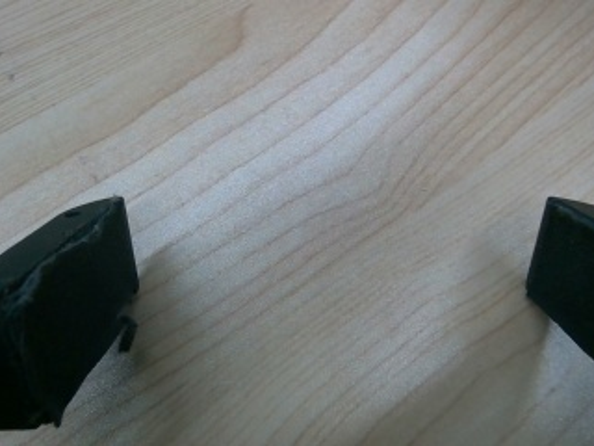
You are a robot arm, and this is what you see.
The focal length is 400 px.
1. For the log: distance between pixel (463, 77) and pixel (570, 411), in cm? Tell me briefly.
From pixel (463, 77) to pixel (570, 411) it is 9.0 cm.
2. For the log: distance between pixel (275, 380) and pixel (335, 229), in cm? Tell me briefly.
From pixel (275, 380) to pixel (335, 229) it is 3.8 cm.
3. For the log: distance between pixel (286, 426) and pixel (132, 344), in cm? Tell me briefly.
From pixel (286, 426) to pixel (132, 344) it is 3.8 cm.
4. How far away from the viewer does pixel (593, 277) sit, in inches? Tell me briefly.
Pixel (593, 277) is at a depth of 2.7 in.
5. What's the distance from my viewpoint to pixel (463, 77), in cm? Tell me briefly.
The camera sees pixel (463, 77) at a depth of 11.8 cm.
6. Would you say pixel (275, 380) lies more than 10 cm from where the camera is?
no
